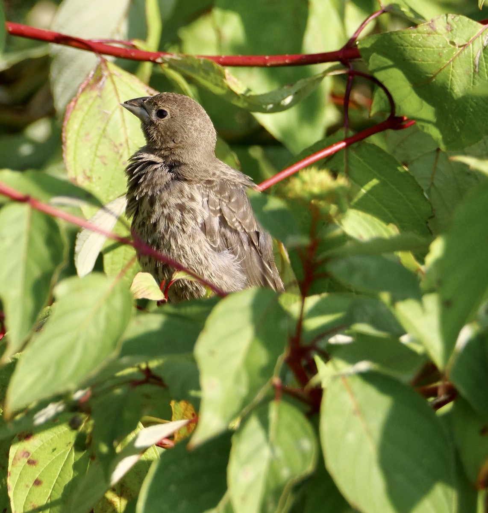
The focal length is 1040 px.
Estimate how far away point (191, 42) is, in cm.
55.5
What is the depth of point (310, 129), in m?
0.502
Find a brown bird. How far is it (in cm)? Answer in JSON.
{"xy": [194, 202], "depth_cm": 52.7}
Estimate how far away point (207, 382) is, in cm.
26.5
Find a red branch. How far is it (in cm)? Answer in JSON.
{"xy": [160, 54], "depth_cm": 44.2}
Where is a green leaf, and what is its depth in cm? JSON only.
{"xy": [237, 89], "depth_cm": 42.6}
